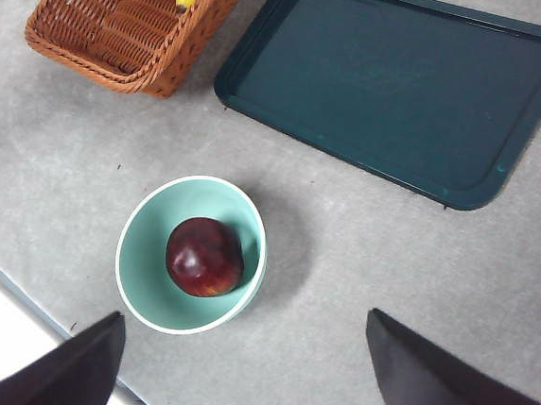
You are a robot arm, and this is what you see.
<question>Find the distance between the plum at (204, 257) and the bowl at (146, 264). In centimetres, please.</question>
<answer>6.4 centimetres</answer>
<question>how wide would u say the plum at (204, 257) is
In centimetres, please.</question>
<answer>5.8 centimetres</answer>
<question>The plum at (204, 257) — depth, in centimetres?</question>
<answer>30.5 centimetres</answer>
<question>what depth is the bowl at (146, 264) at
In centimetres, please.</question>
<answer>34.4 centimetres</answer>
